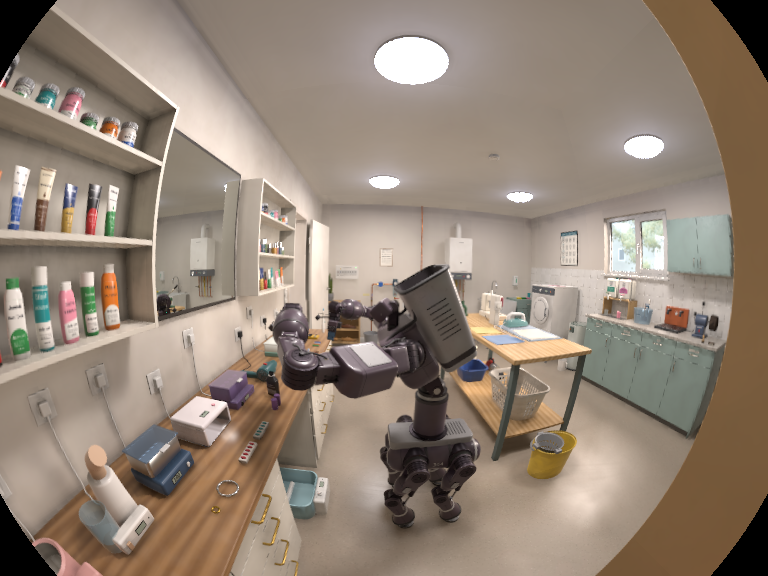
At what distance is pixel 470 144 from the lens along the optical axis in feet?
6.630

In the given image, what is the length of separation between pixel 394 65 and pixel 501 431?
2348 mm

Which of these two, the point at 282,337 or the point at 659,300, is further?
the point at 659,300

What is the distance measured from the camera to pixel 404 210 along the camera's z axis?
4.642 m

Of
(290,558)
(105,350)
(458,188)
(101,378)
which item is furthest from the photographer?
(458,188)

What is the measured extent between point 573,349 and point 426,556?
65.67 inches

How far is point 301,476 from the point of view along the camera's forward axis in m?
1.332

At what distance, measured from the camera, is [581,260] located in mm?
3386

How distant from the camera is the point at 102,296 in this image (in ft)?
1.420

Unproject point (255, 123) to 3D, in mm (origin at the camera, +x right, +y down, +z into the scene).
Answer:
(-927, -1186, 1476)

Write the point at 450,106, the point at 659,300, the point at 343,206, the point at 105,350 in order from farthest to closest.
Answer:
the point at 343,206
the point at 659,300
the point at 450,106
the point at 105,350

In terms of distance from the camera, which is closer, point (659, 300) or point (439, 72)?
point (439, 72)

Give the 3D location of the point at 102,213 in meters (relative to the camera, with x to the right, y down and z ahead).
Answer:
(-0.865, -0.229, 0.445)

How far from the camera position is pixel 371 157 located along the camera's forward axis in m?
2.466

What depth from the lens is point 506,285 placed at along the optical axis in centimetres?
489.1

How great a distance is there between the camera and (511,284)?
4897 millimetres

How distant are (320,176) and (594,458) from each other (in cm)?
408.0

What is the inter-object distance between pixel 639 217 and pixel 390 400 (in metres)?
3.923

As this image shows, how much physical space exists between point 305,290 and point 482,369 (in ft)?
7.992

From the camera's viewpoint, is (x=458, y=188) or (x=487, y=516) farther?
(x=458, y=188)

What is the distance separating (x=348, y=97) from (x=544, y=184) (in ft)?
8.624

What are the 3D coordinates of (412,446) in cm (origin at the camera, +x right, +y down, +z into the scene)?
(13.6, 75.7, 109.3)

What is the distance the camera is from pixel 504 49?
823mm
